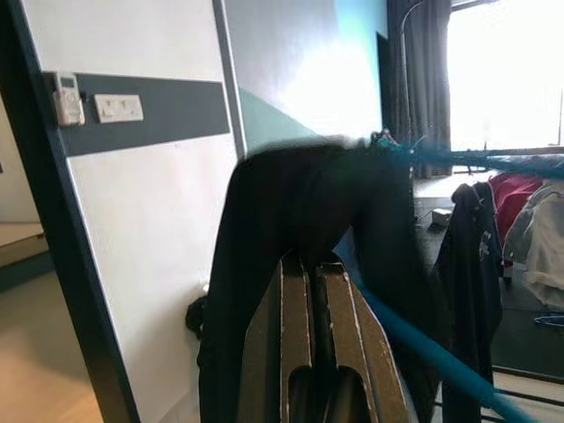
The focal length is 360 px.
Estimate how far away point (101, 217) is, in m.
0.934
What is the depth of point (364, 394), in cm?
6.3
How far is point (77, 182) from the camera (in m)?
0.885
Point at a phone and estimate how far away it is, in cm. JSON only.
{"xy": [67, 100], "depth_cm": 85.7}
